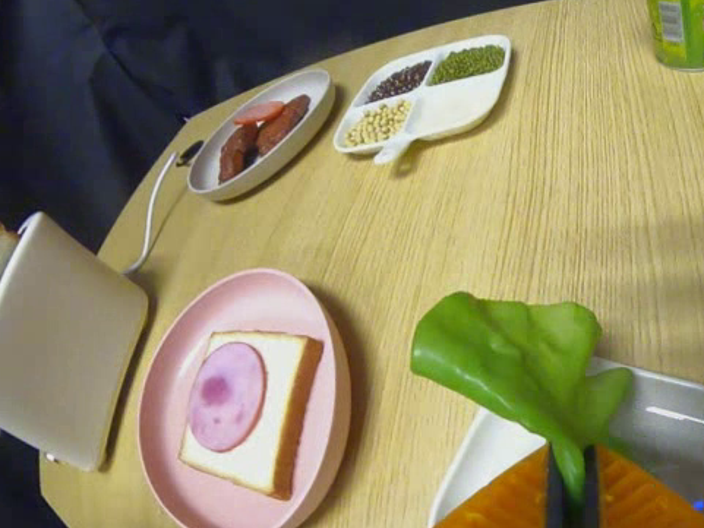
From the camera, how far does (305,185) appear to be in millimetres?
453

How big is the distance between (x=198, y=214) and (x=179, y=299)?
0.138 meters

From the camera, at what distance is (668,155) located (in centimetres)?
23.9

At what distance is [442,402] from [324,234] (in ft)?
0.634

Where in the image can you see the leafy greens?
[514,359]

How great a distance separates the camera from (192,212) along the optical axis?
0.575m

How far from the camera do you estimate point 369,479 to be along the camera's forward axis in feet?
0.777

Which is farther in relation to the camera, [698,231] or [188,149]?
[188,149]

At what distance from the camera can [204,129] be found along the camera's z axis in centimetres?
79.4

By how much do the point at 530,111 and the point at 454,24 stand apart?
30.6 centimetres

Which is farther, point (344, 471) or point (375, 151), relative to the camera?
point (375, 151)

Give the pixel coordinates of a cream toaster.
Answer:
(53, 340)

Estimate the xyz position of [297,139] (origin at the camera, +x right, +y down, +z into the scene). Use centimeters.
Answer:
(-6.3, -13.9, 47.8)

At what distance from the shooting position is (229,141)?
1.885ft

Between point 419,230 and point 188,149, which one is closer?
point 419,230

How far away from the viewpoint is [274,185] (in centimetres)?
48.9

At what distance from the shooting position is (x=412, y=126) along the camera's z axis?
0.386 metres

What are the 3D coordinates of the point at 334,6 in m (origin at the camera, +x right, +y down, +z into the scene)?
(-0.080, -0.483, 0.719)

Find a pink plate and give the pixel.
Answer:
[199, 496]

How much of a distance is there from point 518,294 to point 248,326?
0.657ft
